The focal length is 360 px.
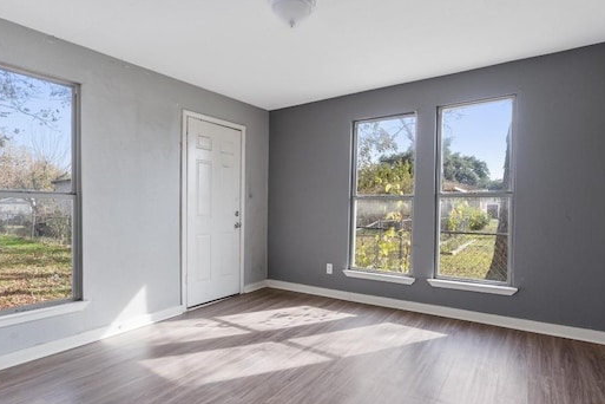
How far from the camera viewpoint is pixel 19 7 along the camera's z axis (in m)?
2.53

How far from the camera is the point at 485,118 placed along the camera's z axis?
361 centimetres

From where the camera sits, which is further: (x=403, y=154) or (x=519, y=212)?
(x=403, y=154)

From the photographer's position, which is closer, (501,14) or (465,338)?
(501,14)

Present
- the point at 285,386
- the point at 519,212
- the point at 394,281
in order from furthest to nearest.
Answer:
the point at 394,281
the point at 519,212
the point at 285,386

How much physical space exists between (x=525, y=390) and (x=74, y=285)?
11.4ft

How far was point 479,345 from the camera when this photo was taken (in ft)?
9.62

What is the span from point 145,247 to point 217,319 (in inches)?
40.0

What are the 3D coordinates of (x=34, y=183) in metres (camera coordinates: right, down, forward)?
(-2.10, -0.14, 2.86)

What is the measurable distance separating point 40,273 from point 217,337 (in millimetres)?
1497

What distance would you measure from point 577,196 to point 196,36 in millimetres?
3479

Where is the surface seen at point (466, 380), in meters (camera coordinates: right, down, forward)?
(1.10, 1.20, 2.35)

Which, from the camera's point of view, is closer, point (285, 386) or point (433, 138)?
point (285, 386)

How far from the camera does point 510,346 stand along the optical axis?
290 centimetres

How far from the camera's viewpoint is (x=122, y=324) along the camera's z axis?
331cm

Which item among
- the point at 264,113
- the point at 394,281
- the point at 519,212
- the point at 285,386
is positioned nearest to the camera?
the point at 285,386

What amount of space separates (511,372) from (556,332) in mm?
1036

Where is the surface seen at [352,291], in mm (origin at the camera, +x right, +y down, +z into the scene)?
(614, 1102, 4378)

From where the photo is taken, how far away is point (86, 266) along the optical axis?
3066 mm

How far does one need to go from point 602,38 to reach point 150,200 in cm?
422

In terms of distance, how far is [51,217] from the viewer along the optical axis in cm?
293

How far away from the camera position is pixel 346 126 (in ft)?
14.7

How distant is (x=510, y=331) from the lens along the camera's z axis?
10.7 feet
